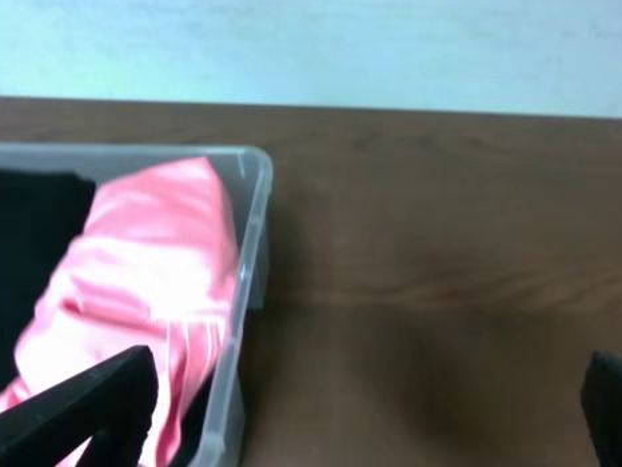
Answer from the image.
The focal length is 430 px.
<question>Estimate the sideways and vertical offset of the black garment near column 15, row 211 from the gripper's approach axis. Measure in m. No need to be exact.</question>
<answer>0.25 meters left; 0.05 meters down</answer>
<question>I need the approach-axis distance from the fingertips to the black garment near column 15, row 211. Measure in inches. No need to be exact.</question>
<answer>~8 inches</answer>
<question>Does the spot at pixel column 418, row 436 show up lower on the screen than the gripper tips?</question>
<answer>yes</answer>
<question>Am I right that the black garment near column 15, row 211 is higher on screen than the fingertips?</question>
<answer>yes</answer>
